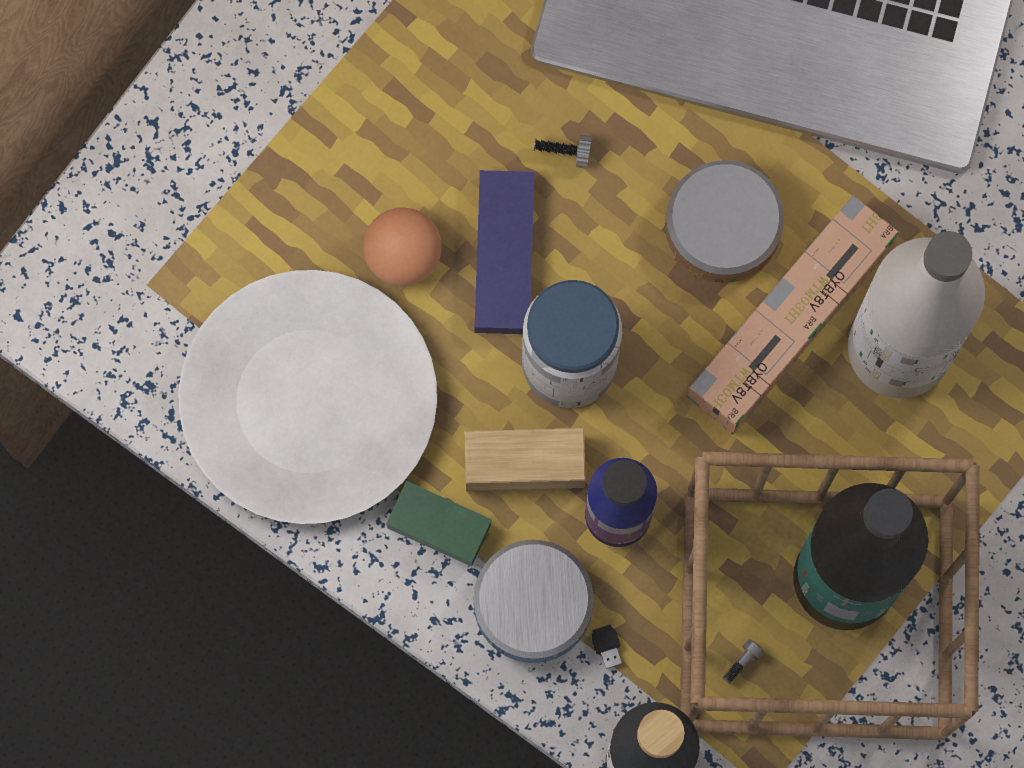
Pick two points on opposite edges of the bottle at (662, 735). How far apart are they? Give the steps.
True size ≈ 5.7 cm
Endpoints: (612, 735), (697, 735)
Apparent size = 697 - 612 = 85 px
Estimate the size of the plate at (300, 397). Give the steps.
True size ≈ 18.5 cm
Endpoints: (179, 397), (436, 397)
Apparent size = 436 - 179 = 257 px
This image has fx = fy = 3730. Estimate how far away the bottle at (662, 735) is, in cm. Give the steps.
Depth = focal length · true size / apparent size = 3730 · 5.7 / 85 = 250.1 cm
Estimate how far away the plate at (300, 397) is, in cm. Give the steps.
Depth = focal length · true size / apparent size = 3730 · 18.5 / 257 = 268.5 cm
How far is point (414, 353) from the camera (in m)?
2.684
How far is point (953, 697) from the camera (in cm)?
265.9
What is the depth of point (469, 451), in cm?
265.6
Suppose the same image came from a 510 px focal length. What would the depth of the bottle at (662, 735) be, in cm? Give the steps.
Depth = focal length · true size / apparent size = 510 · 5.7 / 85 = 34.2 cm
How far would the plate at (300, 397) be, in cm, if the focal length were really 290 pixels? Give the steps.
Depth = focal length · true size / apparent size = 290 · 18.5 / 257 = 20.9 cm
